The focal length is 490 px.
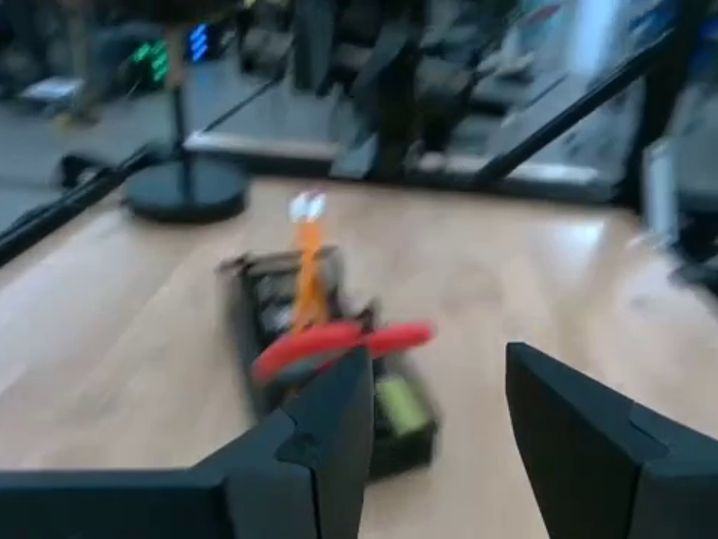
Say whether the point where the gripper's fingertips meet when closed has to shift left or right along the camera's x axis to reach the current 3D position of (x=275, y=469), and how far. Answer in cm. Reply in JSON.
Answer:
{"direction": "left", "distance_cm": 2.7}

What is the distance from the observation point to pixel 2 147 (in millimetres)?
3244

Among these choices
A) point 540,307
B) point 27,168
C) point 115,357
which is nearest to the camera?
point 115,357

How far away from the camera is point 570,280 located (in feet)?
1.660

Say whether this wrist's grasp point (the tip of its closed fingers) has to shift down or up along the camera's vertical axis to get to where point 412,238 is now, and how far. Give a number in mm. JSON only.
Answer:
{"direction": "up", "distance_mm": 56}

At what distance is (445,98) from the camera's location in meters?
0.371

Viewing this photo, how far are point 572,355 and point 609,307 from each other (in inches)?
3.91

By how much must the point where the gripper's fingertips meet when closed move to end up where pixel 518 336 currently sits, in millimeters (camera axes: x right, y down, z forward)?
(124, 39, 310)

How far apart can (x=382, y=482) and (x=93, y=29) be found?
14.406ft

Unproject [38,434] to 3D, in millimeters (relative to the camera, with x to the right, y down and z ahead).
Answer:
(-199, 103, 312)

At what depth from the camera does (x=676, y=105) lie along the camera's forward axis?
60.8 centimetres

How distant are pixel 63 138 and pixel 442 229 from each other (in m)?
3.702

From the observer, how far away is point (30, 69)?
3.745m

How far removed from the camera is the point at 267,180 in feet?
2.311

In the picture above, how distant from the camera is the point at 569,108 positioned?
63.1 cm

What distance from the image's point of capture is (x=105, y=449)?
304mm

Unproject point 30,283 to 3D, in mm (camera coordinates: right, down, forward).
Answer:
(-294, 13, 452)

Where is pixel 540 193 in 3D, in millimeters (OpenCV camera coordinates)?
(266, -111, 692)

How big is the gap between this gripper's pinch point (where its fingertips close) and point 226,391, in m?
0.274

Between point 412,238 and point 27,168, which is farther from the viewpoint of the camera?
point 27,168

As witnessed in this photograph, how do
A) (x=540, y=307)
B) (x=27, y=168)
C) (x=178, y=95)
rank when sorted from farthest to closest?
(x=27, y=168) → (x=178, y=95) → (x=540, y=307)

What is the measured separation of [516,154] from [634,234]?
191 mm

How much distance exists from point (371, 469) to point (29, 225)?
44.8 cm

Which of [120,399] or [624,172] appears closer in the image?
[120,399]

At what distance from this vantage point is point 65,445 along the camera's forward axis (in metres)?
0.306

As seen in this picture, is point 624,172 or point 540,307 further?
point 624,172
